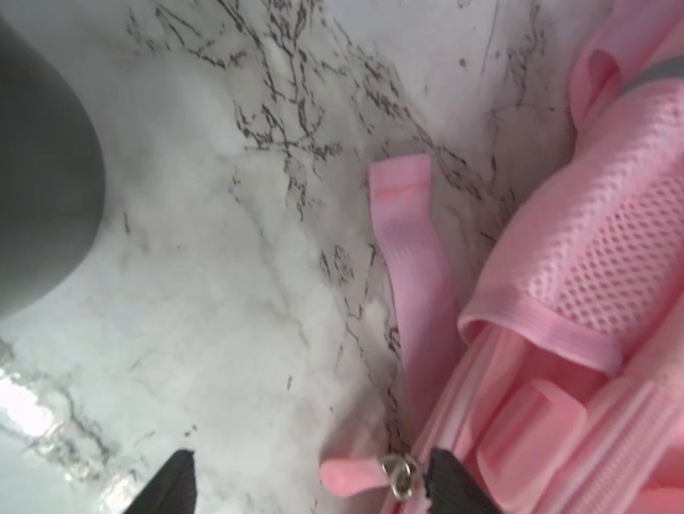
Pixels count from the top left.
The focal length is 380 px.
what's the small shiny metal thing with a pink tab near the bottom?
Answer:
A zipper slider
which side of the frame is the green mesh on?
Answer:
Right side, but the mesh is pink
How much distance separates the camera from the metal zipper slider near (398, 474) in centimetres? Digits only.
Answer:
13.2
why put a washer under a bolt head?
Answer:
It spreads the clamping load and protects the surface as the bolt is tightened.
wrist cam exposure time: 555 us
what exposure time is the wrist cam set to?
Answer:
555 us
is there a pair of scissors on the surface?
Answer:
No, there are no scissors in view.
